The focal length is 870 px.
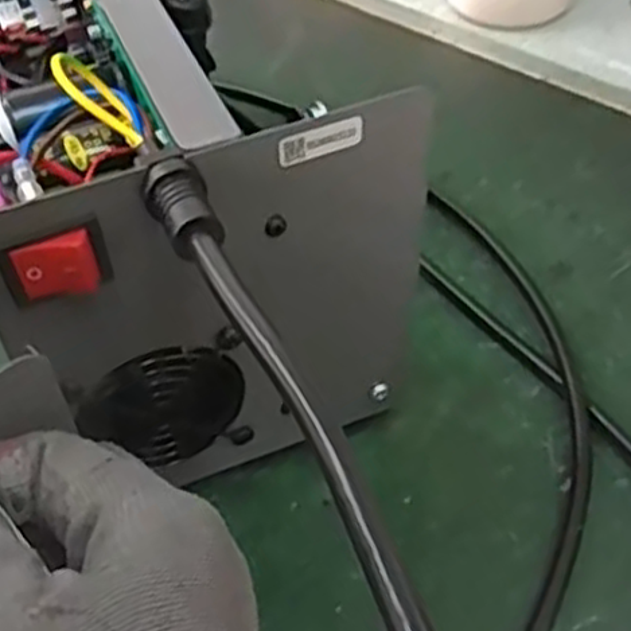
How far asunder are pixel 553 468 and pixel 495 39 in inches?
14.58

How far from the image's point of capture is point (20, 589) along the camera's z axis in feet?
0.534

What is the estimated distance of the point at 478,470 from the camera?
39.7 centimetres

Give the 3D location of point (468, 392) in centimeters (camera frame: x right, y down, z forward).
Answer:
(7.4, 3.9, 42.7)

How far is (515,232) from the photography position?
506mm

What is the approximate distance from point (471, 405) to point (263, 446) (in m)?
0.109

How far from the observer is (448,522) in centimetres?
37.9

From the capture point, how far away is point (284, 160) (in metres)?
0.280

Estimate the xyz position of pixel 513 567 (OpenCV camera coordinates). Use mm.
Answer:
(83, 107, 362)

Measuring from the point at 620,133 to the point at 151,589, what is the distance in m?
0.484

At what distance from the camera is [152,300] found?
29.6cm

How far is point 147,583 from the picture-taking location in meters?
0.170

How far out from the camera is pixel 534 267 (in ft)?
1.598

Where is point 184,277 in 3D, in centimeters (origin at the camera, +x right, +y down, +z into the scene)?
(-4.4, -1.1, 29.4)

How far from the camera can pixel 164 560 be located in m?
0.175

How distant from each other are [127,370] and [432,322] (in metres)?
0.195
